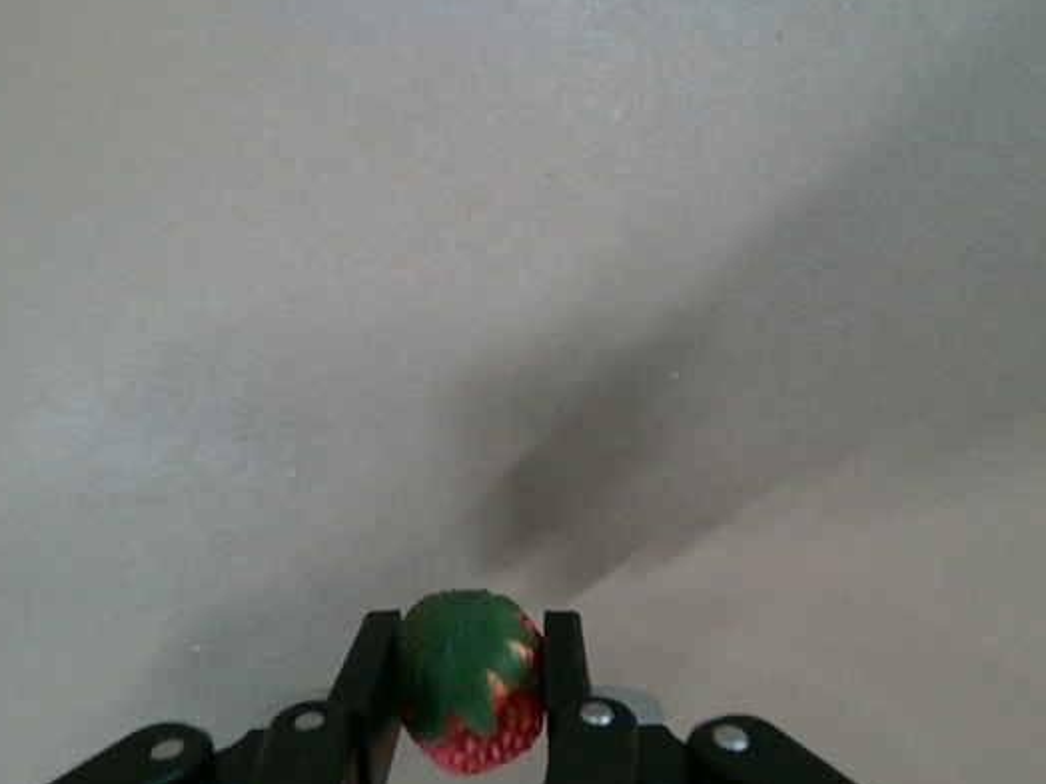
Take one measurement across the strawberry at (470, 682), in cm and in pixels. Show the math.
True size ≈ 3.1 cm
Endpoints: (470, 591), (470, 773)
Apparent size = 773 − 591 = 182 px
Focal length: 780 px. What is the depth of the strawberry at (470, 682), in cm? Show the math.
Depth = focal length × true size / apparent size = 780 × 3.1 / 182 = 13.3 cm
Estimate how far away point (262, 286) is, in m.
0.175
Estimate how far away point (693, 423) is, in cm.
18.1
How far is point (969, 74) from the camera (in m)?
0.163
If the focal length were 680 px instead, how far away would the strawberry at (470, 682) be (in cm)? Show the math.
Depth = focal length × true size / apparent size = 680 × 3.1 / 182 = 11.6 cm
